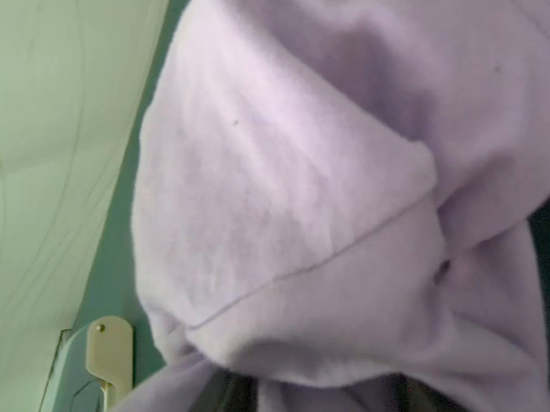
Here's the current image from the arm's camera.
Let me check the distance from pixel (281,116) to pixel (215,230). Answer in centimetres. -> around 3.0 centimetres
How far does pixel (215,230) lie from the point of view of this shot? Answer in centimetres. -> around 8.7 centimetres
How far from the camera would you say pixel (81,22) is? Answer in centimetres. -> around 38.1 centimetres
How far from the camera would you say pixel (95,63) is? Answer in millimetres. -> around 408 millimetres
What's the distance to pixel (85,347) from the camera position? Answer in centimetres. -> around 31.9 centimetres
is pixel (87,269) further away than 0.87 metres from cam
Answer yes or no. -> no
